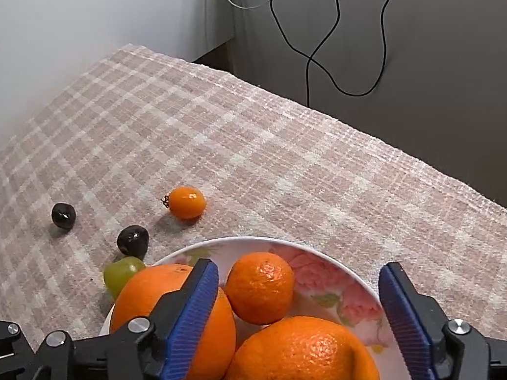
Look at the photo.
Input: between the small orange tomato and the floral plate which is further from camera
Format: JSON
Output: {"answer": "small orange tomato"}
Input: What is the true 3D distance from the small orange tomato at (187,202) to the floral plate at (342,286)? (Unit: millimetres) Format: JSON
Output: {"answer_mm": 127}
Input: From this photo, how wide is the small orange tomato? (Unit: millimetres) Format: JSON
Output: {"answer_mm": 30}
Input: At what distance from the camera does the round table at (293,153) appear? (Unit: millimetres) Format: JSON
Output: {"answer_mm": 267}
